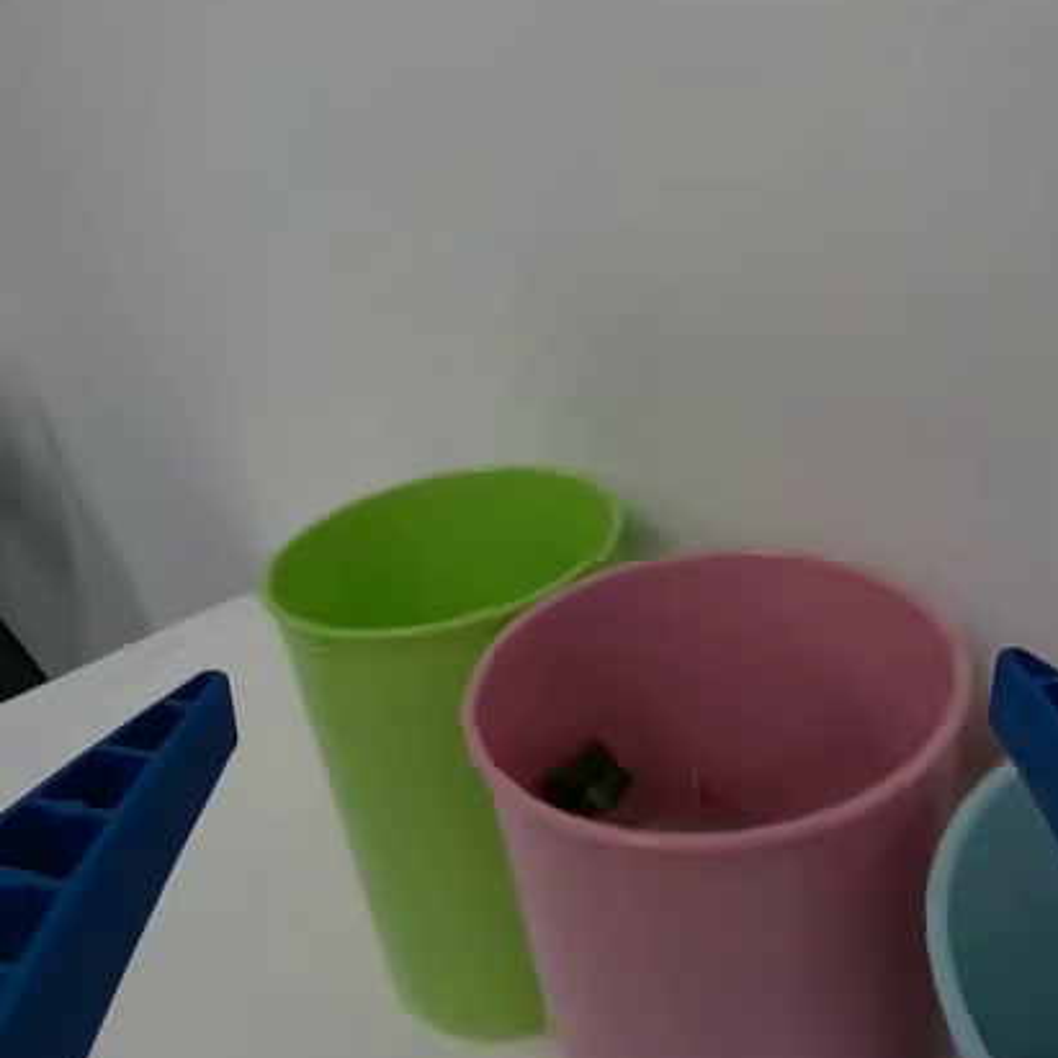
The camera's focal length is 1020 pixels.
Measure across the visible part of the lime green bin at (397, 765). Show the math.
Physical size ~ 22.8 cm
Opposite edges: (381, 943), (457, 475)
Size in pixels = sqrt((457 - 381)**2 + (943 - 475)**2) = 474 px
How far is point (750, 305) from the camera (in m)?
0.396
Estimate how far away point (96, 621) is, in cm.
163.9
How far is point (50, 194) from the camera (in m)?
1.025
